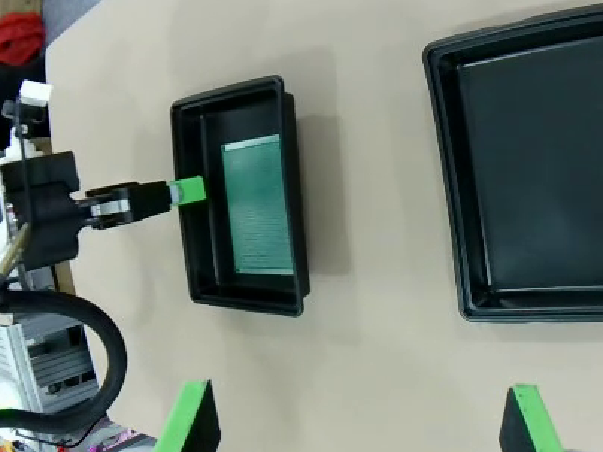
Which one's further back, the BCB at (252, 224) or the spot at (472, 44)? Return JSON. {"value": "BCB at (252, 224)"}
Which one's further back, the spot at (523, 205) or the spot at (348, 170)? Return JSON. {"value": "spot at (348, 170)"}
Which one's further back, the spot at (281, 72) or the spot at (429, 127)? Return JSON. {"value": "spot at (281, 72)"}
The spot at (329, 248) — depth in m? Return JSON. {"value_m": 0.452}
